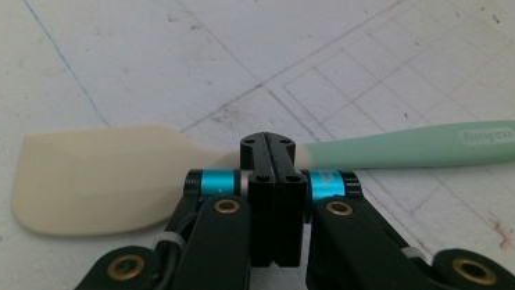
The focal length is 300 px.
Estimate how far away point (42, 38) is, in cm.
14.2
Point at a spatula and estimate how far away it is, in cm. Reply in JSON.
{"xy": [97, 185], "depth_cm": 10.9}
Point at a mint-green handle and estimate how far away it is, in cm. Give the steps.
Pixel: (469, 143)
Opposite edges: (417, 129), (419, 165)
Apparent size = sqrt((419 - 417)**2 + (165 - 129)**2) = 36 px
Real size ~ 1.5 cm
Distance from the camera = focal length * real size / apparent size = 300 * 1.5 / 36 = 12.5 cm
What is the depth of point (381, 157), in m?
0.116
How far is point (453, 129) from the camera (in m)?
0.120
